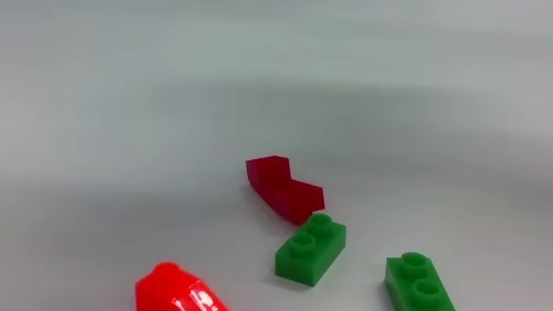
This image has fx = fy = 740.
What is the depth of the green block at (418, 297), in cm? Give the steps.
Real size: about 1.8 cm
Endpoints: (393, 307), (443, 288)
Size in the image = sqrt((443 - 393)^2 + (307 - 288)^2) = 53 px
Depth = focal length * real size / size in the image = 740 * 1.8 / 53 = 25.1 cm
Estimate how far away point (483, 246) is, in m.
0.29
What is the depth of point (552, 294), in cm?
25.8
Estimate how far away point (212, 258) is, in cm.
28.9
